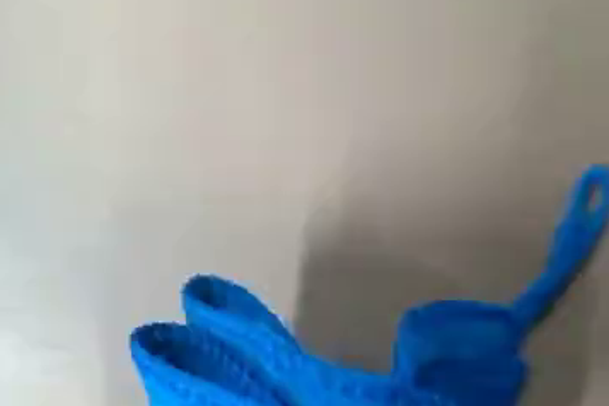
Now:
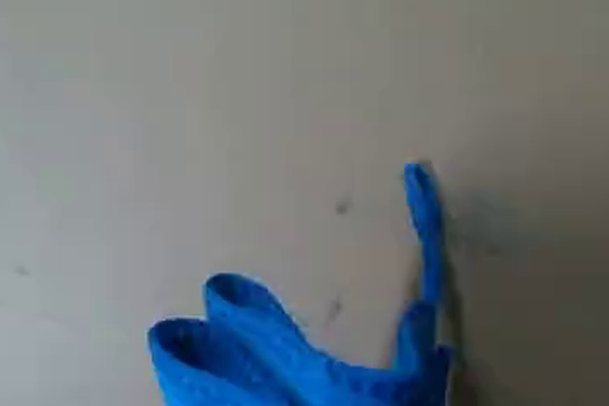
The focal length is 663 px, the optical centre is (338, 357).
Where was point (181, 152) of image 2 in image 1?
out of view
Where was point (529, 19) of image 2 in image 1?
out of view
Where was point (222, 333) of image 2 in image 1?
moved
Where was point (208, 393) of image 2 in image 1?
moved
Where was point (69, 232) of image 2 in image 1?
out of view
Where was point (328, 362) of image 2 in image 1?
moved
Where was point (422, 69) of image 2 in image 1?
out of view
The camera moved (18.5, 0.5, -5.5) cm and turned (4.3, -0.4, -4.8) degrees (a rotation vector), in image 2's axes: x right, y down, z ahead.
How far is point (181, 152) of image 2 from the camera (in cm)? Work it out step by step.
Match in image 1: out of view, so can't triangulate
Estimated depth ~ 22.8 cm
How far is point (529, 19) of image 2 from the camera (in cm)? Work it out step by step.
Match in image 1: out of view, so can't triangulate
Estimated depth ~ 20.7 cm
